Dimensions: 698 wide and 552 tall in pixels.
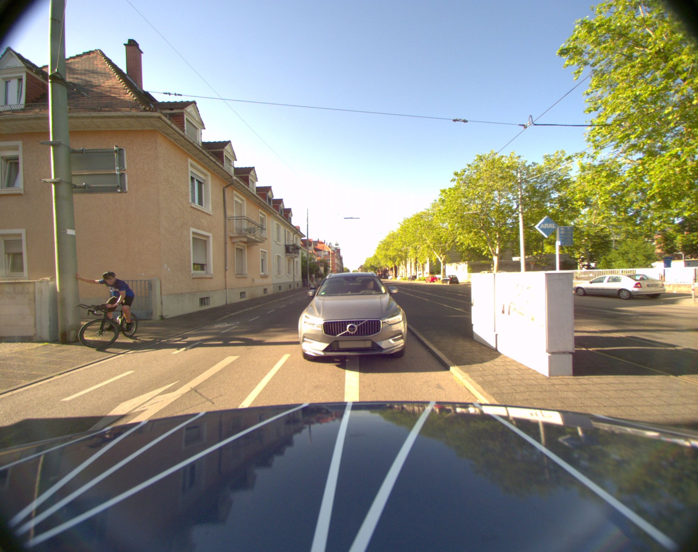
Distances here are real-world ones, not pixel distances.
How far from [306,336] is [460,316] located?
6632 millimetres

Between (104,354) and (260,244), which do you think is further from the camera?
(260,244)

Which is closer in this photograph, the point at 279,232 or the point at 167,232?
the point at 167,232

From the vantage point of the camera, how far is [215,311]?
12.0 metres

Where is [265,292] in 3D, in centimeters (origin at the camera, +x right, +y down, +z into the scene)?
(-721, 112, 2075)

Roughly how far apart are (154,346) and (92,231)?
6.32 m

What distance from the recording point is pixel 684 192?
12.9 m

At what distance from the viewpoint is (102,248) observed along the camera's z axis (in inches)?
363

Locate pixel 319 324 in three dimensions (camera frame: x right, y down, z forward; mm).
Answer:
(-493, 734, 3946)

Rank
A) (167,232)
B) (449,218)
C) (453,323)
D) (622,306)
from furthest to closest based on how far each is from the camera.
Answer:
(449,218) > (622,306) > (167,232) > (453,323)

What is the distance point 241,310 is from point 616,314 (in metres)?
15.2

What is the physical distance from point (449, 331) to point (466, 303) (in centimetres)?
670

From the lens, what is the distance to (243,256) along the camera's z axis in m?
16.7

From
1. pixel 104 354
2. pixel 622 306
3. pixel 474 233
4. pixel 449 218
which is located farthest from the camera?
pixel 474 233

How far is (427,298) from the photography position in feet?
50.6

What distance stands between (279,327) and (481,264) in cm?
4380

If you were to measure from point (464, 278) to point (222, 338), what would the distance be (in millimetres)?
42875

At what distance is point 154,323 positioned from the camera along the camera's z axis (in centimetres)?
900

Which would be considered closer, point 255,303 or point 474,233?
point 255,303

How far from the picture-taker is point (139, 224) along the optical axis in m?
9.21

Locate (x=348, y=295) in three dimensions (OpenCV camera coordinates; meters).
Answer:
(-0.05, 0.49, 7.20)

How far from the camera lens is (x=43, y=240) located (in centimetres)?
921

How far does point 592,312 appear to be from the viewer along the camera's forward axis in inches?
355
